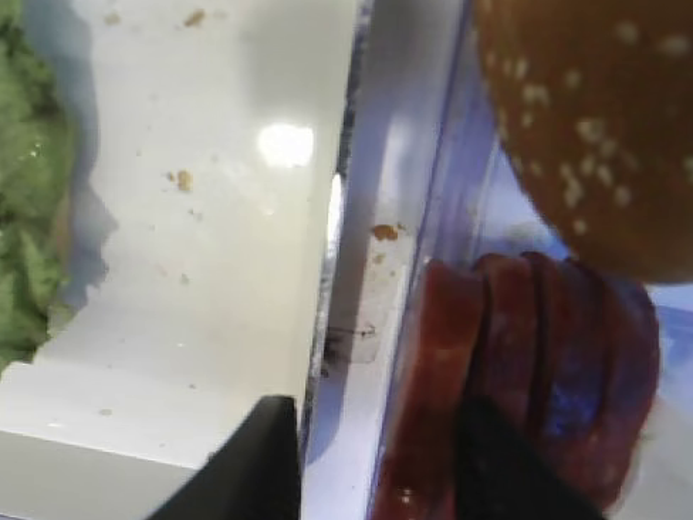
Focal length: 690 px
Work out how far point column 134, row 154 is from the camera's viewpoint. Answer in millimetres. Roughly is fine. 178mm
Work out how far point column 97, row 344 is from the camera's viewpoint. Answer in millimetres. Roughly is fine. 206mm
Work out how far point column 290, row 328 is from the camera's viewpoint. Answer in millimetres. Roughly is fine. 194mm
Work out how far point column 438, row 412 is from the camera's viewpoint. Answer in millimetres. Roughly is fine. 126mm
